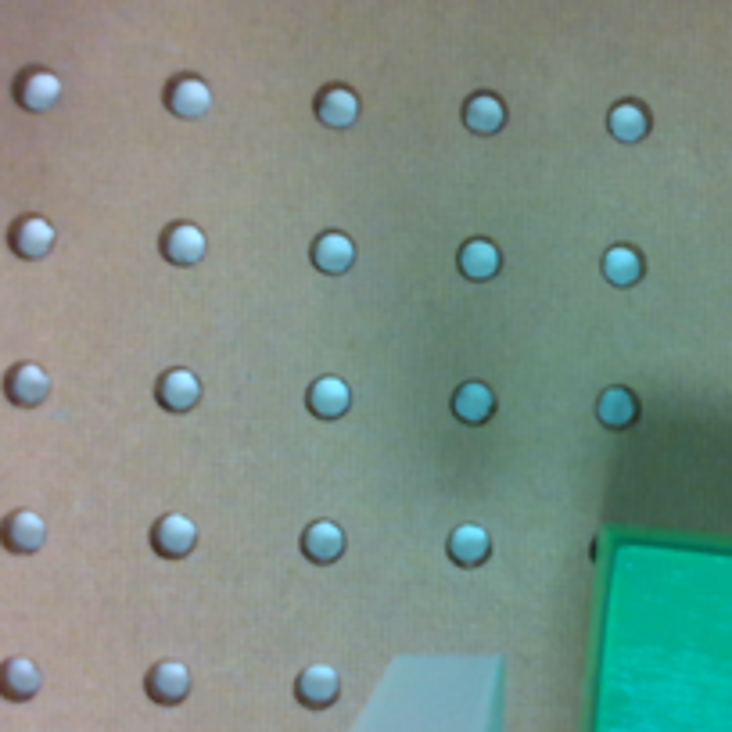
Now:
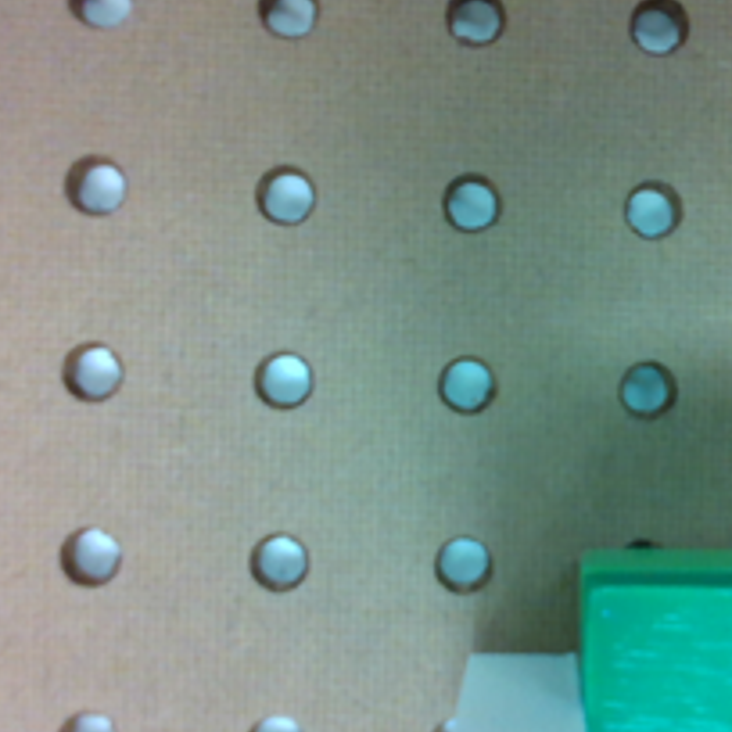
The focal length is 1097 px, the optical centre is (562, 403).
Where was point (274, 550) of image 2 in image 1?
[318, 532]
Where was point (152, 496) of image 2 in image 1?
[223, 489]
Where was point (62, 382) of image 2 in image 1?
[153, 397]
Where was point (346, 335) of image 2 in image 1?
[378, 362]
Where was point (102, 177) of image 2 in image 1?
[187, 236]
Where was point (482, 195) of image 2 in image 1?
[487, 252]
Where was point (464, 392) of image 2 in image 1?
[471, 408]
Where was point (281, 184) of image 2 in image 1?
[329, 243]
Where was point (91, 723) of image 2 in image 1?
[170, 669]
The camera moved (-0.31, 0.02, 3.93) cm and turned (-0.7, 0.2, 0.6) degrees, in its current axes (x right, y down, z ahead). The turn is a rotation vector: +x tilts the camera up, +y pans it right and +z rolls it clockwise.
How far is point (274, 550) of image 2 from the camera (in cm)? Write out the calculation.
Same point in image 1: (318, 532)
Lens distortion: small
Corrected for the turn = (318, 532) rotated by (0.7, -0.2, -0.6) degrees = (316, 521)
Shift in x = 316 - 274 = 42 px
Pixels from centre = 316 - 562 = -246 px
Depth = (focal length · move right - pixels from centre · move ahead) / shift = (1097 · (-0.31) - (-246) · 3.93) / 42 = (-340.07 - (-966.78)) / 42 = 626.71 / 42 = 14.9 cm
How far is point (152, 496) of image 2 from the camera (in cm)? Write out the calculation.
Same point in image 1: (223, 489)
Lens distortion: small
Corrected for the turn = (223, 489) rotated by (0.7, -0.2, -0.6) degrees = (220, 479)
Shift in x = 220 - 152 = 68 px
Pixels from centre = 220 - 562 = -342 px
Depth = (focal length · move right - pixels from centre · move ahead) / shift = (1097 · (-0.31) - (-342) · 3.93) / 68 = (-340.07 - (-1344.06)) / 68 = 1003.99 / 68 = 14.8 cm
